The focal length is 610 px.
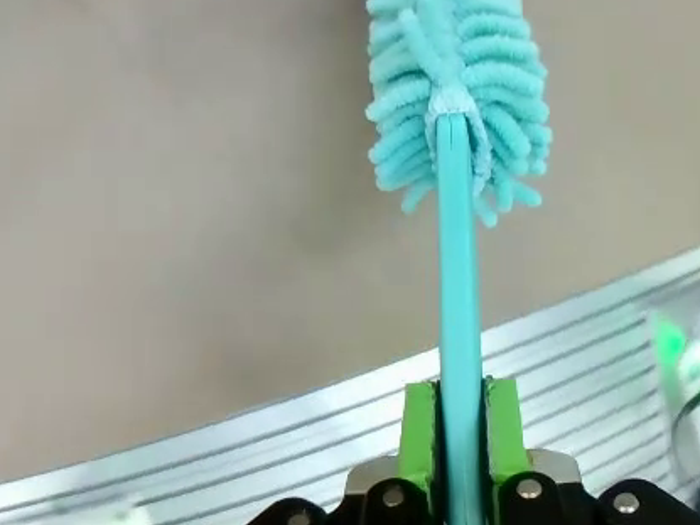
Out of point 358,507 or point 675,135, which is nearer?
point 358,507

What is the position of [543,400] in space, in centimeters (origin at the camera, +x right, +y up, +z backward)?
(20.7, -15.1, -62.8)

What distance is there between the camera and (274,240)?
0.426 m

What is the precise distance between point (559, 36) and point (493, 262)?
0.189m

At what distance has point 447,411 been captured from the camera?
0.146m

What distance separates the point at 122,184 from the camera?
15.95 inches

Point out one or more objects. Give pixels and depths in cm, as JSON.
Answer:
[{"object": "teal handle", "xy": [461, 316], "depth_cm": 15.6}]

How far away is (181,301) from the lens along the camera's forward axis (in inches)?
16.51

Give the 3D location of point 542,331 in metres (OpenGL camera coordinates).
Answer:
(0.201, -0.074, -0.620)

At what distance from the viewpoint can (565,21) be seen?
44.5cm

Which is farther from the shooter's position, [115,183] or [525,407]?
[525,407]

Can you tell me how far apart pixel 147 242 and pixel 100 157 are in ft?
0.223

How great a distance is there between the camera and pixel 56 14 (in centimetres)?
38.4

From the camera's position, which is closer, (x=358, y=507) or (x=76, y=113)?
(x=358, y=507)

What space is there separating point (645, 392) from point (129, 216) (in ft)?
1.922

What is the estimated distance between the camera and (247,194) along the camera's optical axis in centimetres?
42.0

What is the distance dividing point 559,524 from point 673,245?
0.461 meters

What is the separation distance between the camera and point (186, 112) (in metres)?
0.408
